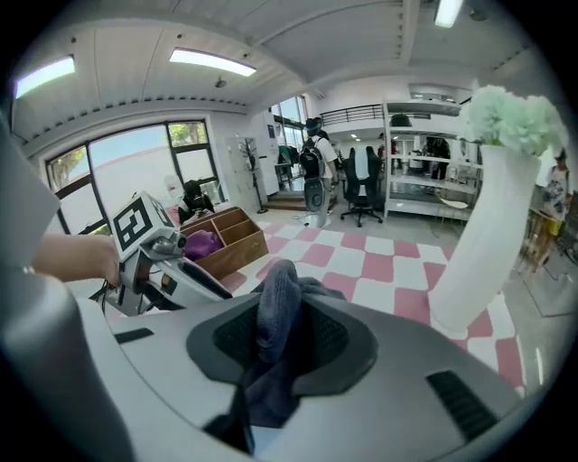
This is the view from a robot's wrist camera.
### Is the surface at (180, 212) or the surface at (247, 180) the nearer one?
surface at (180, 212)

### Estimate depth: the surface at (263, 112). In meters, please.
3.35

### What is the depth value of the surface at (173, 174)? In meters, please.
2.23

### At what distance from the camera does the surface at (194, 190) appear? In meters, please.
1.29

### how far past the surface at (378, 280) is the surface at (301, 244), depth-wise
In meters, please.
0.16

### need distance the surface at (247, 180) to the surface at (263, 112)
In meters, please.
2.41

